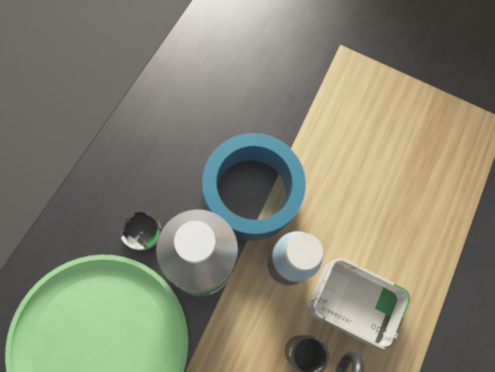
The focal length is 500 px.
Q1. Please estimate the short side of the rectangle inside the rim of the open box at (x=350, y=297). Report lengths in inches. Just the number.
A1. 2.3

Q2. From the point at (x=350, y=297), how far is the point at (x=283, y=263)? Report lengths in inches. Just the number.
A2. 4.8

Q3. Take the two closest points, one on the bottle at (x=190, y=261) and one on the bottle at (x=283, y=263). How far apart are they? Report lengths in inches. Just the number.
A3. 1.3

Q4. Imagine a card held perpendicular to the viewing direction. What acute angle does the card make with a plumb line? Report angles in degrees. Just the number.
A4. 75

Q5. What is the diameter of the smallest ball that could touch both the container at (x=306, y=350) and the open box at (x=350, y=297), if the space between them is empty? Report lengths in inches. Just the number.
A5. 0.8

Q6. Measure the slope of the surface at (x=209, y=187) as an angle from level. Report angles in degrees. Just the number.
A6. 0

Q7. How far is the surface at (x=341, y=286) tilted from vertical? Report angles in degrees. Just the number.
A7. 90

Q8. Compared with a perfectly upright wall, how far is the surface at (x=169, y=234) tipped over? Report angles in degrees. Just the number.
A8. 34

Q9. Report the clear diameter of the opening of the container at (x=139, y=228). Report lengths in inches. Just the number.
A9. 1.4

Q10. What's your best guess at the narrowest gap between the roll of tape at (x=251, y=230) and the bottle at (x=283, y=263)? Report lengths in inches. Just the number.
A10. 0.4

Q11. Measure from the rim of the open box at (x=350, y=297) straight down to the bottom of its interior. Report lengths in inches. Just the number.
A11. 1.2

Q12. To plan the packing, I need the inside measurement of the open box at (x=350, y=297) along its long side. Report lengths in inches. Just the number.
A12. 3.2

